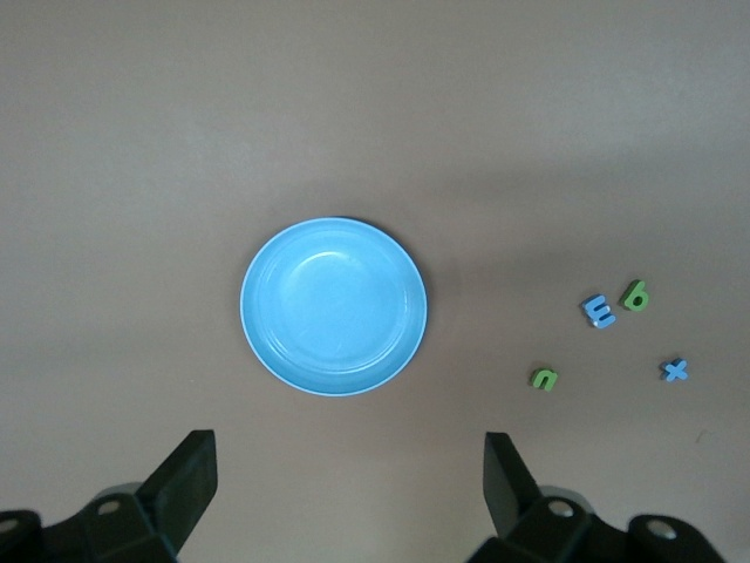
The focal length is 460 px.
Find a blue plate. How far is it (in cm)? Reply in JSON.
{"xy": [334, 298], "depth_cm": 50.4}
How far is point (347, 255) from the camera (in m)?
0.492
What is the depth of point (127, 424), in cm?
54.7
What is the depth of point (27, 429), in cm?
54.8
